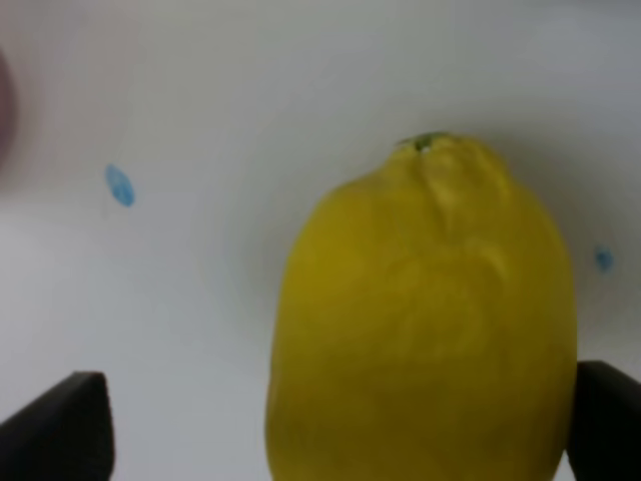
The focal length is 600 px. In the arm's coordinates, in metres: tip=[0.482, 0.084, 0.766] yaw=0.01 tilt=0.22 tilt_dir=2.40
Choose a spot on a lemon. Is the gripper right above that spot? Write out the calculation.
Lemon: at (425, 331)
Spot straight below the gripper: (344, 399)
Offset right in the picture ≈ 0.015 m
Offset up in the picture ≈ 0.019 m
Picture right, in the arm's axes = (cos(yaw), sin(yaw)) = (cos(0.01), sin(0.01)) = (1.000, 0.010)
Picture up, in the arm's axes = (-sin(yaw), cos(yaw)) = (-0.010, 1.000)
Move = offset right * picture right + offset up * picture up = 0.015 * (1.000, 0.010) + 0.019 * (-0.010, 1.000) = (0.015, 0.019) m
Target = tip + move = (0.482, 0.084) + (0.015, 0.019) = (0.497, 0.103) m
Distance to move = sqrt(0.015^2 + 0.019^2) = 0.024 m
Lined up (within 0.02 m)? 0.024 >= 0.02, so no
